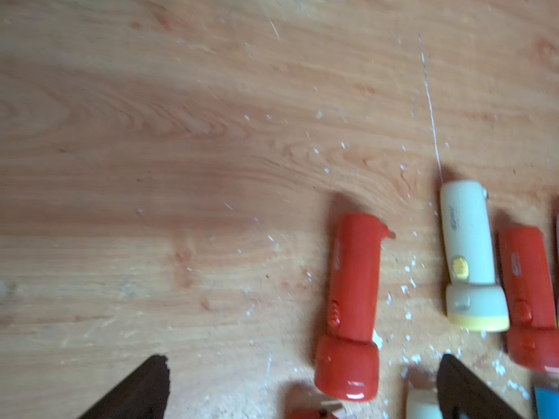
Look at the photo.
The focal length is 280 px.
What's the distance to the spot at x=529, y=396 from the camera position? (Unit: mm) Roughly 262 millimeters
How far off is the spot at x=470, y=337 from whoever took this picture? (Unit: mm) Roughly 256 millimeters
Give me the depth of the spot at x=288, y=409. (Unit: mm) Roughly 207 millimeters
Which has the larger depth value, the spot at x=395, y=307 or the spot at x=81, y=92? The spot at x=395, y=307
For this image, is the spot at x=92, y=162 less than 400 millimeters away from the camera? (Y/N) Y
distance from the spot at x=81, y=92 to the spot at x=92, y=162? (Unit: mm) Roughly 47 millimeters
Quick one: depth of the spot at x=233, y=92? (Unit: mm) Roughly 227 millimeters
